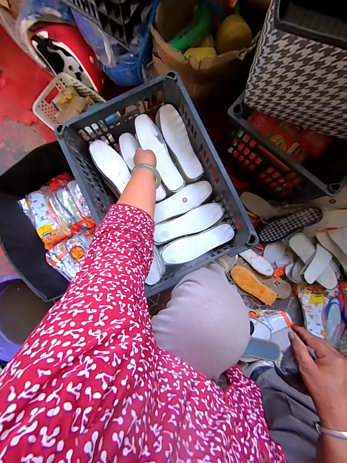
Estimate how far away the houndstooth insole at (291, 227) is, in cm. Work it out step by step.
Edge pixels: (259, 238), (321, 209)
True size ≈ 23.3 cm
Apparent size = sqrt((321 - 259)^2 + (238 - 209)^2) = 68 px
Focal length ≈ 180 px
Distance = focal length * true size / apparent size = 180 * 23.3 / 68 = 61.7 cm
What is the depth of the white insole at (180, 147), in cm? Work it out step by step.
Edge pixels: (162, 105), (196, 180)
True size ≈ 24.2 cm
Apparent size = sqrt((196 - 162)^2 + (180 - 105)^2) = 82 px
Distance = focal length * true size / apparent size = 180 * 24.2 / 82 = 53.1 cm
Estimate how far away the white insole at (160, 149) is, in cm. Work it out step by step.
Edge pixels: (138, 115), (177, 191)
True size ≈ 25.4 cm
Apparent size = sqrt((177 - 138)^2 + (191 - 115)^2) = 85 px
Distance = focal length * true size / apparent size = 180 * 25.4 / 85 = 53.8 cm
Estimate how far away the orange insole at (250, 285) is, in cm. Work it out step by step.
Edge pixels: (232, 268), (272, 303)
True size ≈ 20.2 cm
Apparent size = sqrt((272 - 232)^2 + (303 - 268)^2) = 53 px
Distance = focal length * true size / apparent size = 180 * 20.2 / 53 = 68.6 cm
